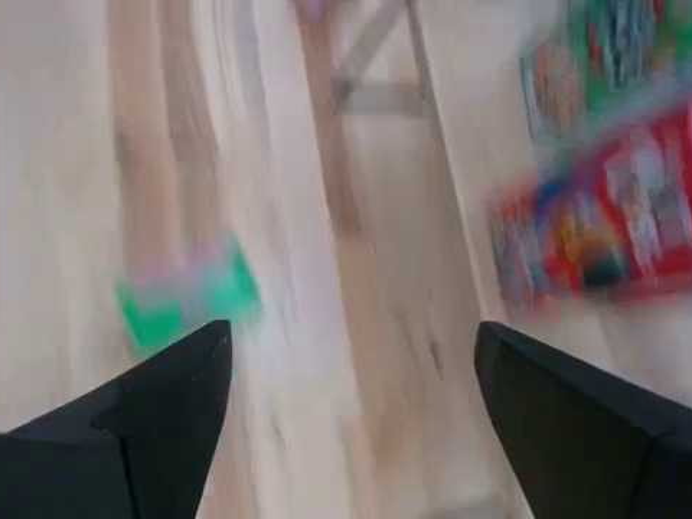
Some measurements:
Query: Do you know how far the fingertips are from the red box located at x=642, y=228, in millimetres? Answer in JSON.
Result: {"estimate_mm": 162}
